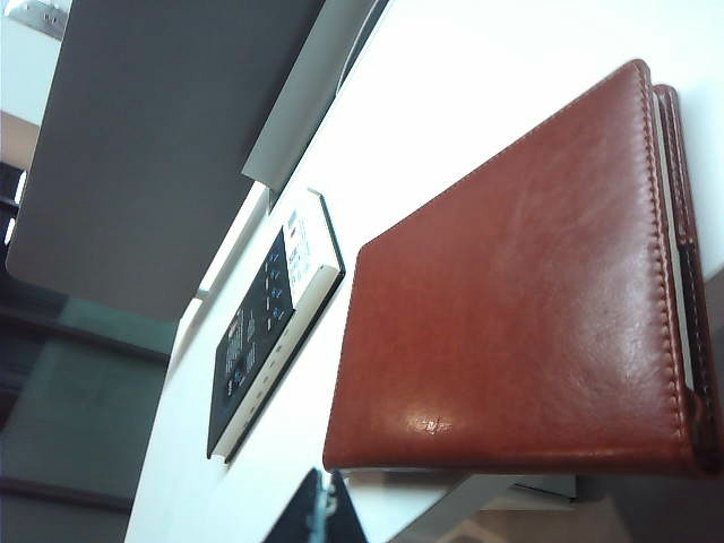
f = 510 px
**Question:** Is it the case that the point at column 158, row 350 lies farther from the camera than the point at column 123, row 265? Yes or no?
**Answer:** yes

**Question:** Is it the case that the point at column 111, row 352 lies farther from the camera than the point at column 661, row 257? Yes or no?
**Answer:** yes

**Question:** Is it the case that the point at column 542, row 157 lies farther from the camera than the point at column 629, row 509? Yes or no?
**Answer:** no

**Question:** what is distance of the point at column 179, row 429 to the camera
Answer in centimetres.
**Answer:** Roughly 78.1 cm from the viewpoint.

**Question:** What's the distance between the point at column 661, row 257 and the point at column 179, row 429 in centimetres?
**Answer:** The distance is about 76.8 cm.

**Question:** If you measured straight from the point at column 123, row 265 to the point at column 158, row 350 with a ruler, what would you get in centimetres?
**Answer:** It's about 304.3 cm.

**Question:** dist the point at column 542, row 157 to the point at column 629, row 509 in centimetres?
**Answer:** It comes to 92.2 cm.

